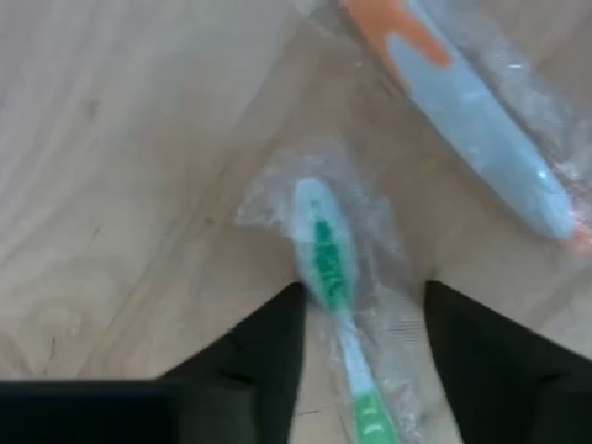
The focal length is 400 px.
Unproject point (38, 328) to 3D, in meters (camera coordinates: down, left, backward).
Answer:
(0.032, 0.078, -0.126)

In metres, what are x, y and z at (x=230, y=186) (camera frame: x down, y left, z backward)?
(-0.008, 0.016, -0.097)

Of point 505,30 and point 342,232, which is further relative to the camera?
point 342,232

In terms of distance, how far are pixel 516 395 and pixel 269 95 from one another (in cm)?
7.3

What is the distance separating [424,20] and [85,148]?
8.1cm

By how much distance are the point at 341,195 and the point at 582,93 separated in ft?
0.180

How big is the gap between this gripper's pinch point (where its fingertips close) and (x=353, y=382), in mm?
30

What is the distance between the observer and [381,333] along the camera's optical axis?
4.34 inches

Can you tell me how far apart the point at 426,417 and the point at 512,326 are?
0.210 ft

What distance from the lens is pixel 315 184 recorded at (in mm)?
94

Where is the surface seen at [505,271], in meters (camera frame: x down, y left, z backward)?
(0.013, -0.053, -0.097)

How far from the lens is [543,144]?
8.3 cm

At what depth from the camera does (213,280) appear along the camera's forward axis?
110 mm

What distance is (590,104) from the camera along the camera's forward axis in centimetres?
7.8

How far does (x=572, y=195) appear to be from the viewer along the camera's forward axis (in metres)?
0.087

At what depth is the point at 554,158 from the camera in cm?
8.4

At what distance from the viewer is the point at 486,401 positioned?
70mm

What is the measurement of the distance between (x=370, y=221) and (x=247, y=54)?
4.6cm

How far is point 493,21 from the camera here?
0.075 m

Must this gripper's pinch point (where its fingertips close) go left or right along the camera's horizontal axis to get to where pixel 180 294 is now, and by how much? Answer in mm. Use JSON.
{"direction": "left", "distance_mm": 50}

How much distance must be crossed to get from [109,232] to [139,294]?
20 mm

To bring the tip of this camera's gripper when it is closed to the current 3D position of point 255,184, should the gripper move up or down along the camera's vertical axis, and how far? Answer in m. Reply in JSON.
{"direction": "up", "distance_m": 0.029}

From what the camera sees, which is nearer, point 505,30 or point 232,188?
point 505,30

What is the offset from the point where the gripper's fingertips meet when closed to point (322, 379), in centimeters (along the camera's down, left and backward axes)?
(2.8, 1.0, -1.2)
